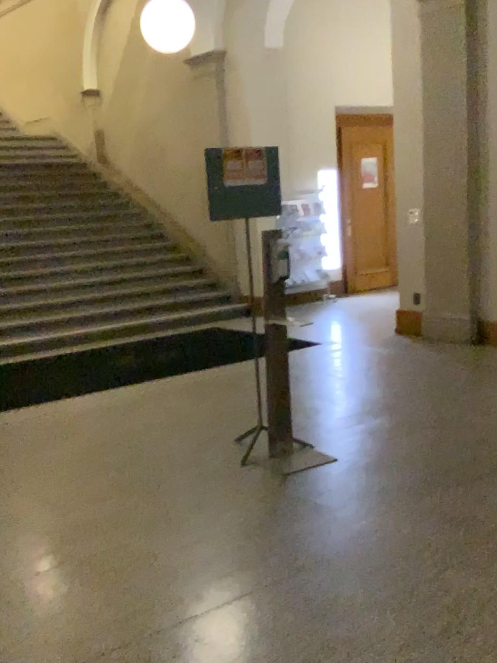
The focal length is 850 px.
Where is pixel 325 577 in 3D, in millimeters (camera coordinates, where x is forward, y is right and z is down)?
(3387, 307, 983)

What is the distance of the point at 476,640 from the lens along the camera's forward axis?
283 cm

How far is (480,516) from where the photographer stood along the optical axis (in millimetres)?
3859

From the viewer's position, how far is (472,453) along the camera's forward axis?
15.5 feet

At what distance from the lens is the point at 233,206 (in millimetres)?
4807

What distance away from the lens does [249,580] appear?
3397mm

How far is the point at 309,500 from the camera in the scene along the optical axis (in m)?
4.21

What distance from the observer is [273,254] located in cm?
486

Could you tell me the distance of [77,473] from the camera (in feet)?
16.0

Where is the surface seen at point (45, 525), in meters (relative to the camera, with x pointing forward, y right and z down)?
(4.12, -0.98, 0.94)

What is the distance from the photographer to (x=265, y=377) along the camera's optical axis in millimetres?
4960

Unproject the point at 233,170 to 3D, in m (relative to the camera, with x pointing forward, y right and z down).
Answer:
(4.79, -0.08, -0.90)
